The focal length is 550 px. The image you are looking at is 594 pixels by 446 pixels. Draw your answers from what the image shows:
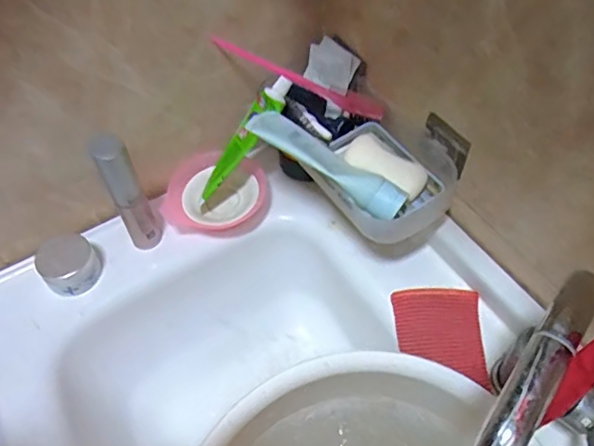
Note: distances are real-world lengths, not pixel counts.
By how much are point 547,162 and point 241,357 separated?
1.359 feet

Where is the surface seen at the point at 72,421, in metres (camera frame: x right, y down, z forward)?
(-0.243, 0.215, 0.597)

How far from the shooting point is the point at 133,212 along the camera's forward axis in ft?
1.908

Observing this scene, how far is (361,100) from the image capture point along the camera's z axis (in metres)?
0.612

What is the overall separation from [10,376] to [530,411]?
499 mm

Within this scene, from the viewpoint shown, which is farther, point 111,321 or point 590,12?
point 111,321

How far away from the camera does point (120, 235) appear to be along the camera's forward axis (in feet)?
2.082

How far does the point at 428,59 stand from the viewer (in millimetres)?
508

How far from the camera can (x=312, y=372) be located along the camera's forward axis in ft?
1.545

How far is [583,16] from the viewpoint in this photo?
35.6 centimetres

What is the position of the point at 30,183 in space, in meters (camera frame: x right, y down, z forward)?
(-0.274, -0.040, 0.567)

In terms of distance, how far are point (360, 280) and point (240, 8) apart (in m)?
0.327

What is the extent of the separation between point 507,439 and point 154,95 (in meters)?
0.466

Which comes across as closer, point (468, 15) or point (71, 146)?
point (468, 15)

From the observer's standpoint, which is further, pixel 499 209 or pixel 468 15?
pixel 499 209

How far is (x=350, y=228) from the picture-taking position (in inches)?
25.26

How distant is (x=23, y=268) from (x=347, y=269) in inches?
14.31

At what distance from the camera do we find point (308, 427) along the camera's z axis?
0.531m

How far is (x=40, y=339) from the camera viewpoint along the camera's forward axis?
57.1 centimetres

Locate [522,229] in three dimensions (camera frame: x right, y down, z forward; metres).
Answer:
(0.211, 0.006, 0.517)

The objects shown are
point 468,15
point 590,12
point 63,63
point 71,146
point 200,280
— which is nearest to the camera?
point 590,12

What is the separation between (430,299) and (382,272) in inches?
3.03

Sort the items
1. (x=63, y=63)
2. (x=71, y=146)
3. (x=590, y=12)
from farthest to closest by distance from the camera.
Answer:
(x=71, y=146)
(x=63, y=63)
(x=590, y=12)
